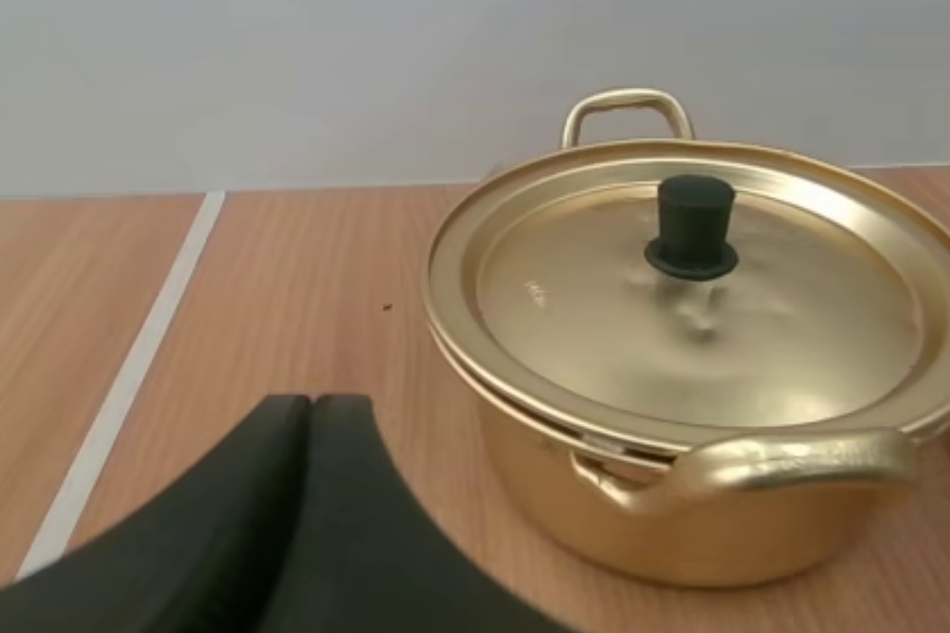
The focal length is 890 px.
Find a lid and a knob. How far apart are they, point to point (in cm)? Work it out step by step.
Lid: at (674, 293), depth ~ 26.0 cm
Knob: at (690, 248), depth ~ 26.6 cm
Gap in the image plane ~ 1.5 cm
Depth gap = 26.6 - 26.0 = 0.6 cm
Distance = sqrt(gap in the image plane**2 + depth gap**2) = sqrt(1.5**2 + 0.6**2) = 1.6 cm
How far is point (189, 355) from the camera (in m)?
0.376
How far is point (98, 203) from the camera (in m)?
0.502
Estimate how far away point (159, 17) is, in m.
0.452
